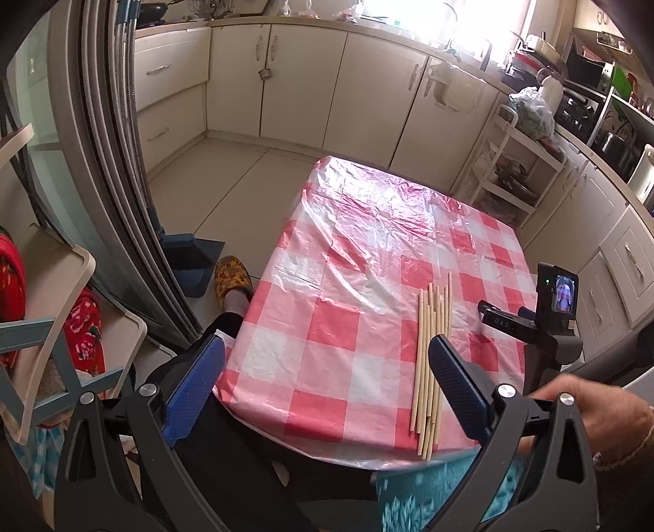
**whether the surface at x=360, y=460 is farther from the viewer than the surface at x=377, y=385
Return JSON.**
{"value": false}

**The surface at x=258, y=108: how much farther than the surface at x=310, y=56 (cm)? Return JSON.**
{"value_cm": 25.5}

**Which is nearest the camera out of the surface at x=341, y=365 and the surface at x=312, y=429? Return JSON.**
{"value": "surface at x=312, y=429"}

